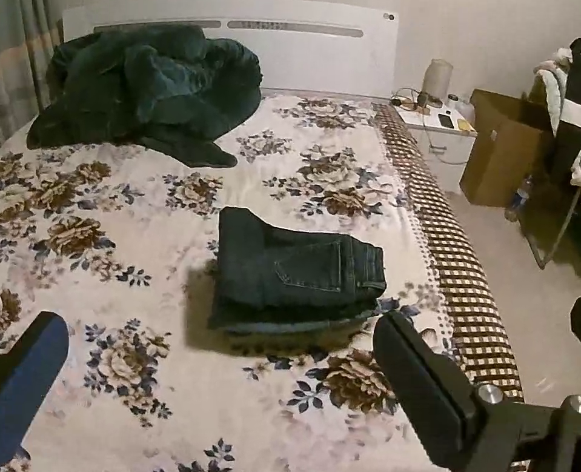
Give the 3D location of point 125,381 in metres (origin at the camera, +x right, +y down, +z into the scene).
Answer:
(-0.305, 0.290, 0.626)

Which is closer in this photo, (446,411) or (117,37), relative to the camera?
(446,411)

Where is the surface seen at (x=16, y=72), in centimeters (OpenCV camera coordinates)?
(-125.1, -76.0, 124.5)

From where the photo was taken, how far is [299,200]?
1.100m

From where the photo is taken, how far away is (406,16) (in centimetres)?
161.9

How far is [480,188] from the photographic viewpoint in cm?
194.9

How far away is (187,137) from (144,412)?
2.969 feet

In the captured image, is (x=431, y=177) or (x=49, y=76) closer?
(x=431, y=177)

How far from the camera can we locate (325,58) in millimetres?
1701

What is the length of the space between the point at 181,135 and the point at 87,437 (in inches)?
38.71

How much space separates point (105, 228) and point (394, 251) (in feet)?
2.550

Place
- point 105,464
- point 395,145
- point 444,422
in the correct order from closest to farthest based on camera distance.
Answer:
point 444,422
point 105,464
point 395,145

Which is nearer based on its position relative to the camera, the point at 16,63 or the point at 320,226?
the point at 320,226

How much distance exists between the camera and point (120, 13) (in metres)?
1.469

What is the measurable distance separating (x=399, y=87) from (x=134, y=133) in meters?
1.437

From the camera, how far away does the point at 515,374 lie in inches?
28.37

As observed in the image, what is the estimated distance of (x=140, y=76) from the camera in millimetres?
1134

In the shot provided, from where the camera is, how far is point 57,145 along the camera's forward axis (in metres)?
1.136

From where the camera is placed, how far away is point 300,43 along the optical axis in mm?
1645

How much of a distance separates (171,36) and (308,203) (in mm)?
940

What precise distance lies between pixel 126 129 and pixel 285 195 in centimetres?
60.2

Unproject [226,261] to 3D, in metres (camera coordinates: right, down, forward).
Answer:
(-0.114, 0.046, 0.656)

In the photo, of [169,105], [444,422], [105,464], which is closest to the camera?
[444,422]
